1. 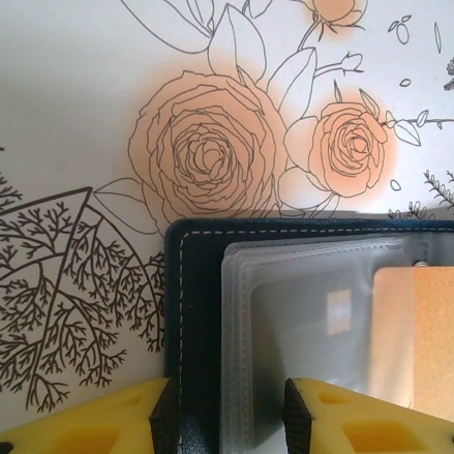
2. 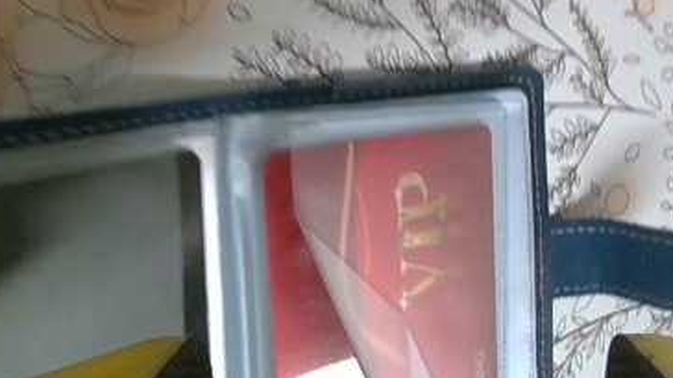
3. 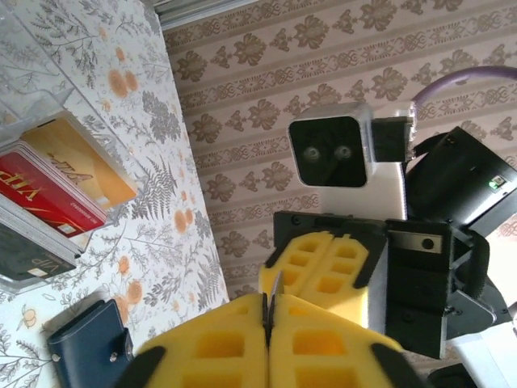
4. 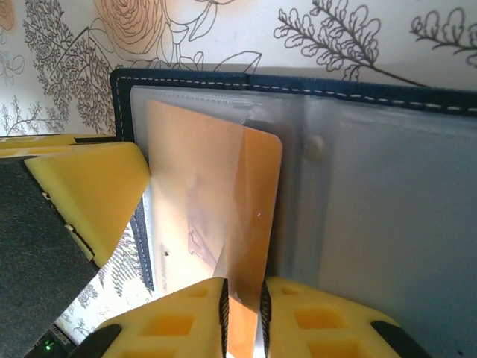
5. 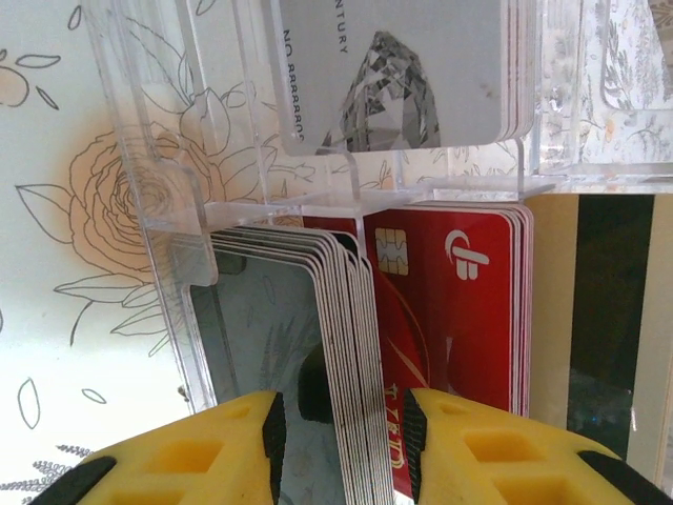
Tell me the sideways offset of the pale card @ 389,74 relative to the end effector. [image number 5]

right 0.9 cm

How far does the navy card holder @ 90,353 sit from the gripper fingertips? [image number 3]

27.4 cm

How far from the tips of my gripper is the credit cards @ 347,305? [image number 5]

2.7 cm

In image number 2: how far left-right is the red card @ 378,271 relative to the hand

left 0.5 cm

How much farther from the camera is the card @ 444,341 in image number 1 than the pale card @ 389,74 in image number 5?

5.0 cm

